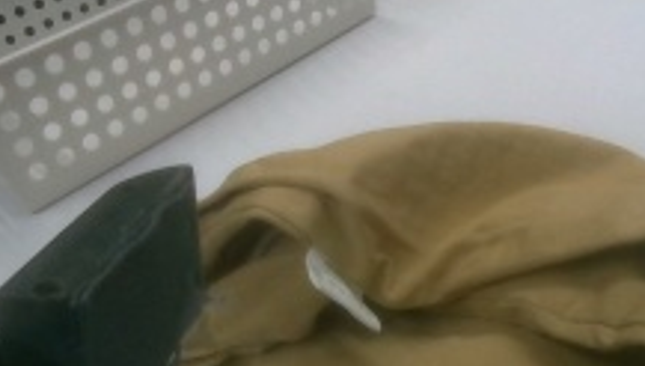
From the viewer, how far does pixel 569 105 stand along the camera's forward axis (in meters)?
0.34

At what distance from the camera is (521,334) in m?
0.17

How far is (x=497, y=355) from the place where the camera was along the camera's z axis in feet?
0.56

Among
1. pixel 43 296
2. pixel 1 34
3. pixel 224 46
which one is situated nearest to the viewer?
pixel 43 296

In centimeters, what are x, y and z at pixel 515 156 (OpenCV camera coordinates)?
(6.5, -0.9, 21.3)

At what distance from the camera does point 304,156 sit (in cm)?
19.6

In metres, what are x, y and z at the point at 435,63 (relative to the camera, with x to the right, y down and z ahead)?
(0.071, -0.074, 0.396)

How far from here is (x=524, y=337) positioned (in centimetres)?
17.2

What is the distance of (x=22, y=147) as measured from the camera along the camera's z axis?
12.93 inches

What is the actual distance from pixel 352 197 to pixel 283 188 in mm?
20

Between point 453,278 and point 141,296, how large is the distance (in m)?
0.12

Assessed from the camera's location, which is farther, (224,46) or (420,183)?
(224,46)

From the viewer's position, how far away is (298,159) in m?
0.20

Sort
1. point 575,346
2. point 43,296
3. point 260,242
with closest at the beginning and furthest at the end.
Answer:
point 43,296 < point 575,346 < point 260,242

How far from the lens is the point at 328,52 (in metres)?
0.43

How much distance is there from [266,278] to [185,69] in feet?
0.68

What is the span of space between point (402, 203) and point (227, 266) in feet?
0.19

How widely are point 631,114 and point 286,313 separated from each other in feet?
0.73

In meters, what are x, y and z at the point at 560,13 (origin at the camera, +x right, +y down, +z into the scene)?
(0.160, -0.114, 0.418)

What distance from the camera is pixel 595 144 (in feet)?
0.70

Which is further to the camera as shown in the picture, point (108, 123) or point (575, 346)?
point (108, 123)

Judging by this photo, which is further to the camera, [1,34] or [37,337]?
[1,34]

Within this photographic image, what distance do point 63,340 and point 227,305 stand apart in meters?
0.14
